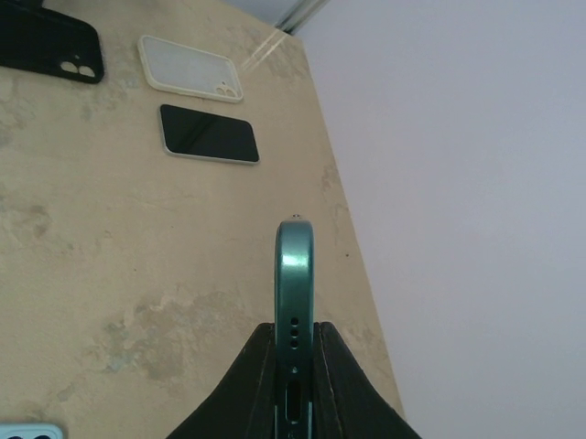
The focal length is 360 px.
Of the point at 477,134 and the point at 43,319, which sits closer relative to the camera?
the point at 43,319

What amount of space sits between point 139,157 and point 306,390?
0.391 m

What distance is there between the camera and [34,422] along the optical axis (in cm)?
27.8

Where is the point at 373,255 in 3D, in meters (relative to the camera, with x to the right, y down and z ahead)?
(0.141, 0.067, 0.631)

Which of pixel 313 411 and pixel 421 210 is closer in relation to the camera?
pixel 313 411

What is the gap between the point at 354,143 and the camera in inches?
25.76

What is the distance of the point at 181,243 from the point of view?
414mm

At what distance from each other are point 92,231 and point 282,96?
408 millimetres

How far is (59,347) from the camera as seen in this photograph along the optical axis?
30.4cm

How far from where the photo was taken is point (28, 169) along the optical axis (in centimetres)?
33.1

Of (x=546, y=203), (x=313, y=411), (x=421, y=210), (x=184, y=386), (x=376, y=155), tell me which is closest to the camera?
(x=313, y=411)

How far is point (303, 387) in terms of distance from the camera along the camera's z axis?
8.2 cm

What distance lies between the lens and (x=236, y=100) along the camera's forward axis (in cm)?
54.6

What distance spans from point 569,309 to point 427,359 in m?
0.213

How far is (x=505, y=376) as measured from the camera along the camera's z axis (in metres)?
0.483

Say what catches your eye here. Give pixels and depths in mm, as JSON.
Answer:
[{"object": "teal phone", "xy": [295, 265], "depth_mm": 83}]

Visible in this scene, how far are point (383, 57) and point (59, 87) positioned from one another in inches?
19.02

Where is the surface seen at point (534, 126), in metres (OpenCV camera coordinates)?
(0.308, -0.116, 0.453)
